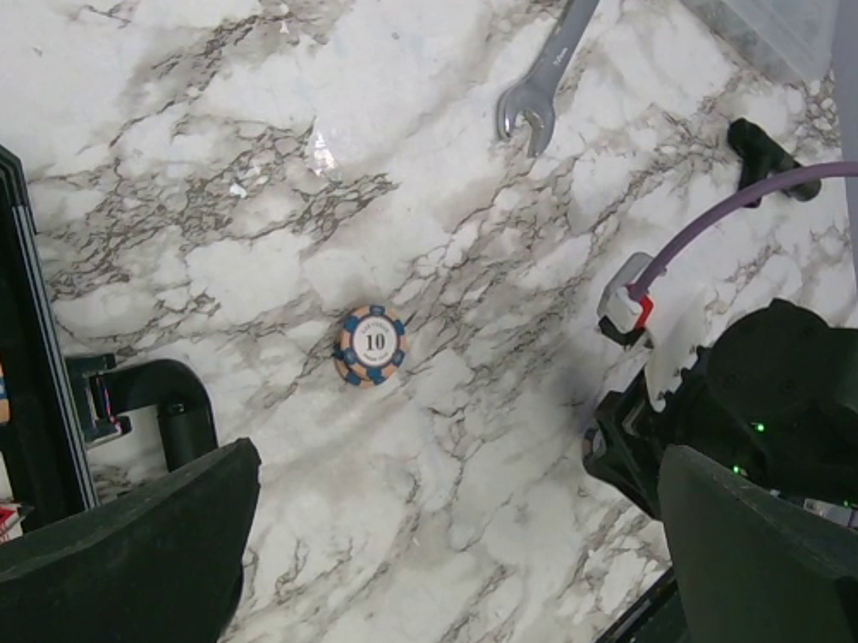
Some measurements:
(1) What's the approach-axis offset to the silver wrench at pixel (528,98) from the fingertips? [cm] Number only.
Solution: 33.7
(2) What's the forward offset of the blue-and-cream poker chip at pixel (372,344) from the fingertips along the tool axis? [cm] Number only.
Solution: 17.2
